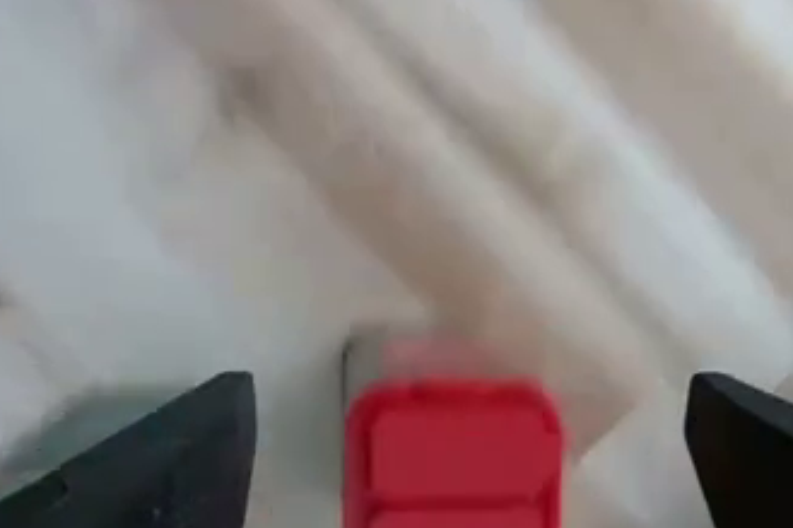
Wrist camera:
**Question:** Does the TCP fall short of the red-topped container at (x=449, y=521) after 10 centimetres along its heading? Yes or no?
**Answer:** No

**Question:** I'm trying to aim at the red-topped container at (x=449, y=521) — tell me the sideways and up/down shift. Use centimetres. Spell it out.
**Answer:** Left zero centimetres, down five centimetres

